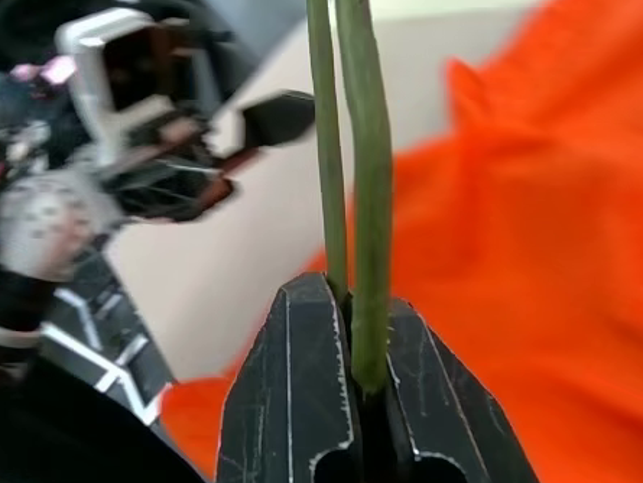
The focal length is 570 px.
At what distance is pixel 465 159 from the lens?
1.120 ft

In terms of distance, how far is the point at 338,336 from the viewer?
0.071 meters

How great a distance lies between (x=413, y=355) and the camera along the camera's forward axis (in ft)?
0.225

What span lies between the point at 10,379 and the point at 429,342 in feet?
1.248

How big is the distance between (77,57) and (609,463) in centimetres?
29.0

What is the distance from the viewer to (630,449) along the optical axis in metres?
0.191

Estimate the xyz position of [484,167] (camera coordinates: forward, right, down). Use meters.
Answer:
(0.330, 0.092, -0.042)

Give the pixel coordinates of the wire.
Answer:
(359,190)

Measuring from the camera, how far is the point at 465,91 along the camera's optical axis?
0.375m

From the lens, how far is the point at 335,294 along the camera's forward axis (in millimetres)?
84

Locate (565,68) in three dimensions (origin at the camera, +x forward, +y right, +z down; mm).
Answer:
(348, 145, -103)

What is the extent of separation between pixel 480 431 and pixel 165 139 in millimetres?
283

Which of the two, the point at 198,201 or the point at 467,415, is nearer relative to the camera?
the point at 467,415

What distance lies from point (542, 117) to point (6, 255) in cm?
33.3

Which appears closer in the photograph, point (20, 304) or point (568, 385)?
point (568, 385)

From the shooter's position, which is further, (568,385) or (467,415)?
(568,385)

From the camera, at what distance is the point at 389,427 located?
0.062 meters

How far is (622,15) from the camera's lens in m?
0.346
